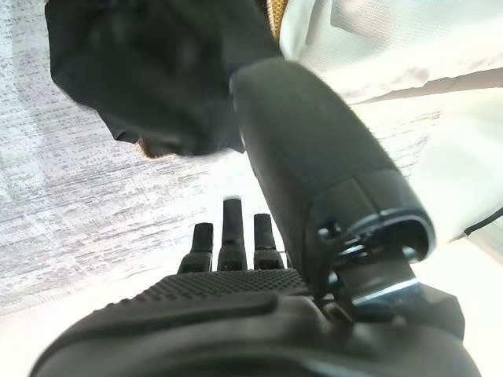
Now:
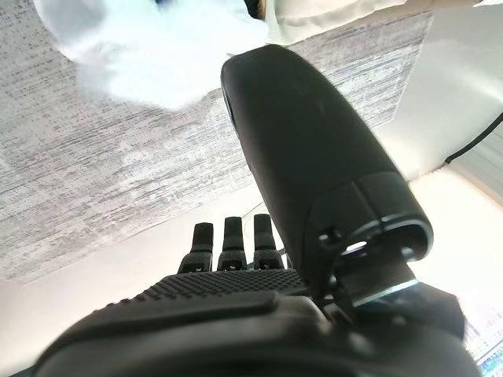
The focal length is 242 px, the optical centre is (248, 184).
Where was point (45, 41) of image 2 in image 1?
[68, 89]
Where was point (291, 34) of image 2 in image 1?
hidden
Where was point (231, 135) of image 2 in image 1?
[239, 187]
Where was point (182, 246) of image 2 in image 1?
hidden
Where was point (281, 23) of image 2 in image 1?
hidden
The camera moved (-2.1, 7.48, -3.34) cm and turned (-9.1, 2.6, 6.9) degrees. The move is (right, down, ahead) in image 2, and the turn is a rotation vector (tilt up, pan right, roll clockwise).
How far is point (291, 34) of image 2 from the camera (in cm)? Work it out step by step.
In image 1: hidden, so can't triangulate
Depth ≈ 51.4 cm
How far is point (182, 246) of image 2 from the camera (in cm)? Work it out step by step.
In image 1: hidden, so can't triangulate
Depth ≈ 154.3 cm
